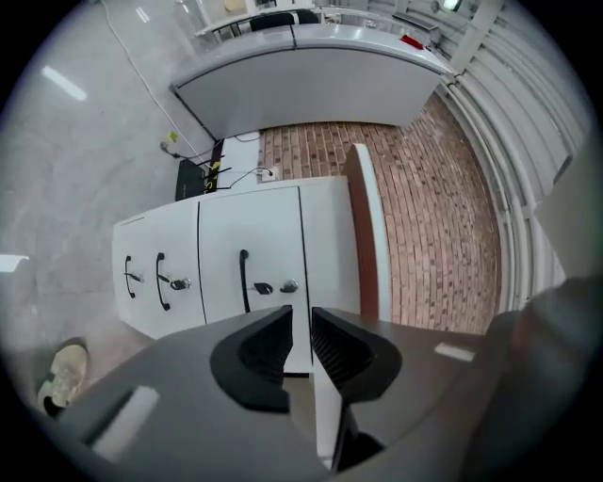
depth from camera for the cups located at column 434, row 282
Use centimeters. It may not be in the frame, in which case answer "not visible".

not visible

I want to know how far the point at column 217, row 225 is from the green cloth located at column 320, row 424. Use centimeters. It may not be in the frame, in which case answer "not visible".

not visible

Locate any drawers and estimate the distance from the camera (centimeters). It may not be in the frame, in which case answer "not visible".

column 268, row 235, 21 cm

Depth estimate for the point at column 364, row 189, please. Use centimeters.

16 cm

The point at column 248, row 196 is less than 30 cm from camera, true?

yes

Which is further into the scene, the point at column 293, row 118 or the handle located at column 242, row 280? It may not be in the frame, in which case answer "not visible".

the point at column 293, row 118

